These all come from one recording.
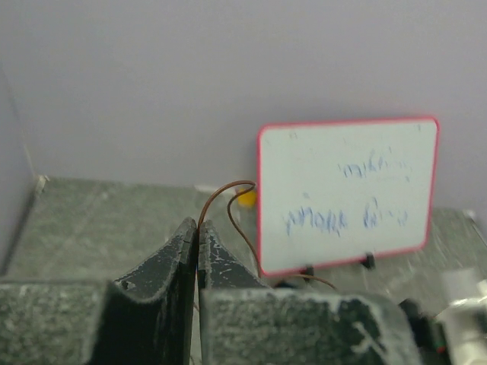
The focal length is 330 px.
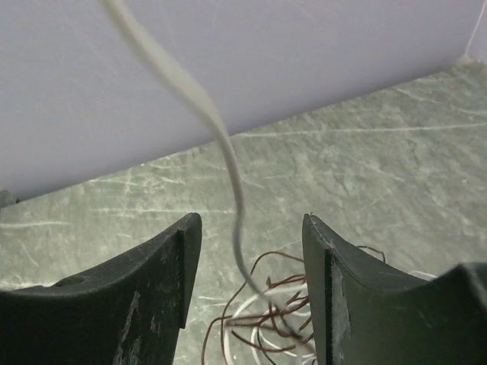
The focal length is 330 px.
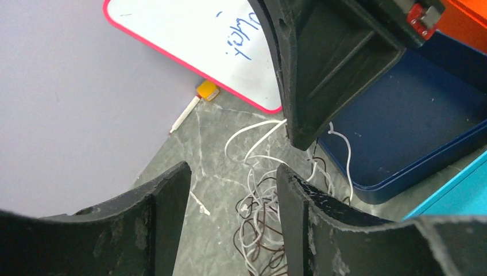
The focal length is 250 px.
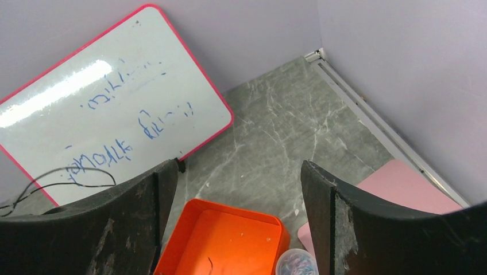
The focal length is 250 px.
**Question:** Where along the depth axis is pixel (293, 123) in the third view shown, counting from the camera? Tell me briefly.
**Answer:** About 15.2cm from the camera.

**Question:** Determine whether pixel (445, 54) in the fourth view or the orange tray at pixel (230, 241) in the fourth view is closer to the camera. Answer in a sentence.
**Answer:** It's pixel (445, 54) in the fourth view.

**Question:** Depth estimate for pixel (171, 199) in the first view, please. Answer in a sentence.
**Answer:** Its depth is about 75.8cm.

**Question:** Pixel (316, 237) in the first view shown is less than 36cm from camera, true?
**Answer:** no

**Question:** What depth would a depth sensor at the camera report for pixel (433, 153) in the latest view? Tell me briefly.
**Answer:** 41.9cm or so.

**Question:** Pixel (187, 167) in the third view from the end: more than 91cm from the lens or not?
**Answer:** no

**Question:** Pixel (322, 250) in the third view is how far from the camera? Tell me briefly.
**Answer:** Looks like 6.4cm.

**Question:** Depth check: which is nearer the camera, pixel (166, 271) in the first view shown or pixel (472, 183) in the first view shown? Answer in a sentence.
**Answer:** Pixel (166, 271) in the first view shown is closest.

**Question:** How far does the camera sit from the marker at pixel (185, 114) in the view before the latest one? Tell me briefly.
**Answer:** Estimated at 55.2cm.

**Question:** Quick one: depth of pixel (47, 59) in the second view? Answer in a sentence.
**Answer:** Its depth is about 36.3cm.

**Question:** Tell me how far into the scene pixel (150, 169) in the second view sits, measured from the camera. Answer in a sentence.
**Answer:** Its depth is about 45.0cm.

